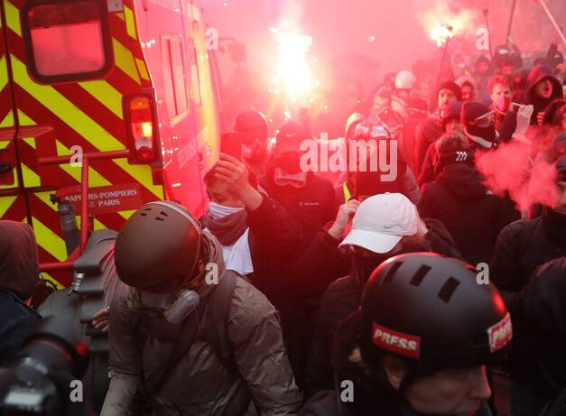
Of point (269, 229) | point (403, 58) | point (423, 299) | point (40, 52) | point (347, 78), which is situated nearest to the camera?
point (423, 299)

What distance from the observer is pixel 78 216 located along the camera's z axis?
5642mm

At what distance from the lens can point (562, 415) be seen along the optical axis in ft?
9.64

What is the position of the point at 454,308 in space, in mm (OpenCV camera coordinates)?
(448, 261, 2065)

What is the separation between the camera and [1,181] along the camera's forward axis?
5.53m

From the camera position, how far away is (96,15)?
5546 mm

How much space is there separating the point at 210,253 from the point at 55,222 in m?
2.71

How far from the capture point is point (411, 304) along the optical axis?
211 cm

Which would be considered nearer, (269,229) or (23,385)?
(23,385)

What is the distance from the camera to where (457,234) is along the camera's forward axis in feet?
16.9

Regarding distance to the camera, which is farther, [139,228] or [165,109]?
[165,109]

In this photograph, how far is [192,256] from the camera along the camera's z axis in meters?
3.00

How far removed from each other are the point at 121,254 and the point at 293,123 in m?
2.71

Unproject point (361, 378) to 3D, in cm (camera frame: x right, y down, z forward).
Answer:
(22, 47, 221)

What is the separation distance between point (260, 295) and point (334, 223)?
3.55ft

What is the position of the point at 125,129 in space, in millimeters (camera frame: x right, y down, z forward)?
(-1081, -542, 5630)

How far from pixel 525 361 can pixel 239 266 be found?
1767 millimetres

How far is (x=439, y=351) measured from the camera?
6.68 feet

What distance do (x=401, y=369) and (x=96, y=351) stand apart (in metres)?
1.91

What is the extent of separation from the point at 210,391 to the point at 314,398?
2.85 ft

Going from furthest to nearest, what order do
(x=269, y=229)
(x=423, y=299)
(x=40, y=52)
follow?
(x=40, y=52), (x=269, y=229), (x=423, y=299)

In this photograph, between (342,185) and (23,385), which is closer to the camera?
(23,385)

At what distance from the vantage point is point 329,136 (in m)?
10.1
